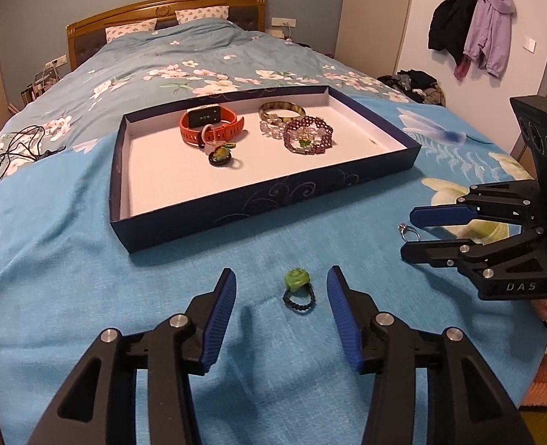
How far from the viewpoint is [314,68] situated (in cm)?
88.5

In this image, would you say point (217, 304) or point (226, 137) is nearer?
point (217, 304)

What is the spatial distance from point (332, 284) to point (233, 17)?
225.2 cm

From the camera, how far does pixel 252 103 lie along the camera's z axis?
0.300m

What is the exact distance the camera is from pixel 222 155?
217 mm

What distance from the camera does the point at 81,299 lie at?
0.398 feet

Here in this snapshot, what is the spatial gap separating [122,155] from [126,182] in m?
0.035

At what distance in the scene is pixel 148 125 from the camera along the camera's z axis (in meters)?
0.255

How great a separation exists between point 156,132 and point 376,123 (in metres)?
0.275

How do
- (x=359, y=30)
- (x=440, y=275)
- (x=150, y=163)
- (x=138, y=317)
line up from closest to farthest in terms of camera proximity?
(x=138, y=317)
(x=440, y=275)
(x=150, y=163)
(x=359, y=30)

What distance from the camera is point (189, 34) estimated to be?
1.281 metres

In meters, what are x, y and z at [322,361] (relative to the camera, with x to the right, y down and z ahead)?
(0.026, 0.076, 0.117)

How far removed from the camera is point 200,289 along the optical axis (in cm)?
14.1

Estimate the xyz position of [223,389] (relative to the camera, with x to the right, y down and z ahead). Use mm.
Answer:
(-26, 86, 102)

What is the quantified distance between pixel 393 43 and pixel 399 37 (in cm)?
9.1

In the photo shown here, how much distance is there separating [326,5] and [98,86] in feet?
7.711

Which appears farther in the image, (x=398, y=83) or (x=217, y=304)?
(x=398, y=83)

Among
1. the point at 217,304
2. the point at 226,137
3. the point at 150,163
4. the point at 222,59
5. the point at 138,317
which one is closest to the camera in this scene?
the point at 217,304

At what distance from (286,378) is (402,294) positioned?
94 millimetres

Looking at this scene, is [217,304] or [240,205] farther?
[240,205]

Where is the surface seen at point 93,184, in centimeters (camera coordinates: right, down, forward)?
(-17.9, -3.4, 19.2)

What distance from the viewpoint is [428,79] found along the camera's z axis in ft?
4.100

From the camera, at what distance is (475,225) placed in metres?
0.193
